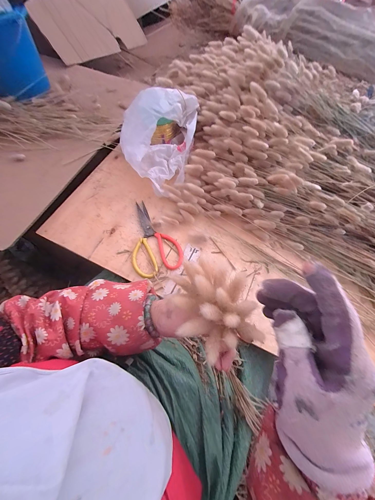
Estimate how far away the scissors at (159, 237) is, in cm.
47.5
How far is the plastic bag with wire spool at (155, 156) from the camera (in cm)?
52.8
